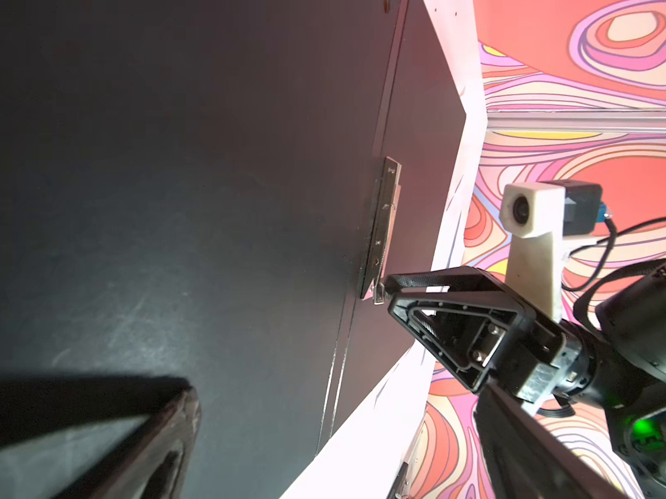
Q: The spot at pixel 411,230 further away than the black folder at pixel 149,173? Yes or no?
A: yes
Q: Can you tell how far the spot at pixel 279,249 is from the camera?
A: 12.1 cm
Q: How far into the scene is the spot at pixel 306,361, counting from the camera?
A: 16.2 cm
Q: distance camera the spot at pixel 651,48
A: 39.9 cm
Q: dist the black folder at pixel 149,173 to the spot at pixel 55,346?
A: 4.3 cm
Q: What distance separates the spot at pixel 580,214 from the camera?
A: 18.4 cm
